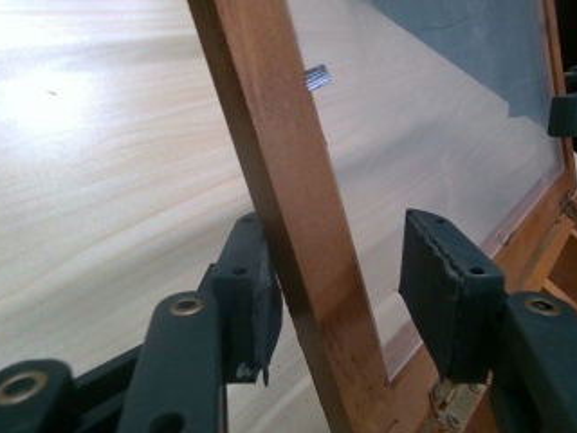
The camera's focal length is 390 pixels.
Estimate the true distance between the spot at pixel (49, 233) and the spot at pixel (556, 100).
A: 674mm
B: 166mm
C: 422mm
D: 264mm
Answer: D
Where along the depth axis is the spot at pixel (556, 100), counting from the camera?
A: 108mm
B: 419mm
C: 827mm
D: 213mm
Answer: D
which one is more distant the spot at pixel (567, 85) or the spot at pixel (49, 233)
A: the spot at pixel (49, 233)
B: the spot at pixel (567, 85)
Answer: B
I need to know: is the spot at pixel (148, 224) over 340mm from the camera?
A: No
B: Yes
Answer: A
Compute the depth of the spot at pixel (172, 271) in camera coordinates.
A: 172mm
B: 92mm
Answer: A
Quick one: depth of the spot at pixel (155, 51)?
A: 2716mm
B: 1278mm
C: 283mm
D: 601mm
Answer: C
